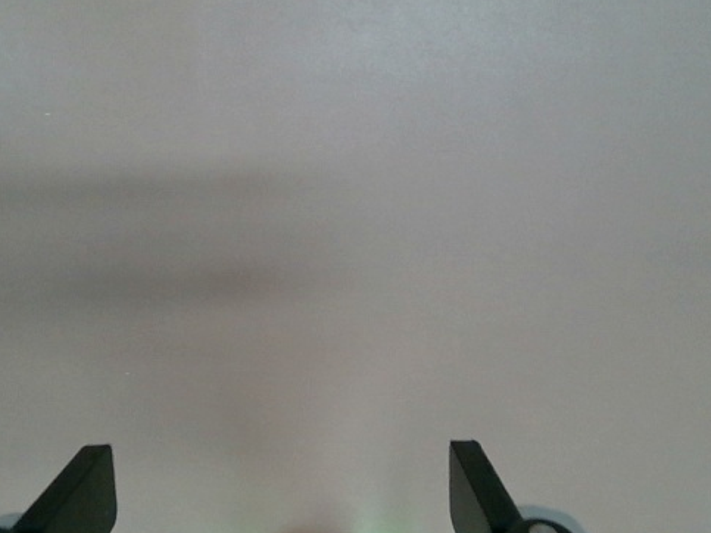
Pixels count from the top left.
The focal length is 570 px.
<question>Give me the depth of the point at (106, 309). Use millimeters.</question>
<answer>Looks like 605 mm.</answer>
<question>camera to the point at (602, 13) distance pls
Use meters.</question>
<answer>0.544 m or so.</answer>
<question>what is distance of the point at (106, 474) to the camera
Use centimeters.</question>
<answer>Depth: 14.6 cm.</answer>
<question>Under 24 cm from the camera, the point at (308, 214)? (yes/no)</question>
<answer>No</answer>
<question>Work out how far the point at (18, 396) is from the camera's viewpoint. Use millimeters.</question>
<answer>Looks like 631 mm.</answer>
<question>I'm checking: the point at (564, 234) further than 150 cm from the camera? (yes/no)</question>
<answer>No</answer>
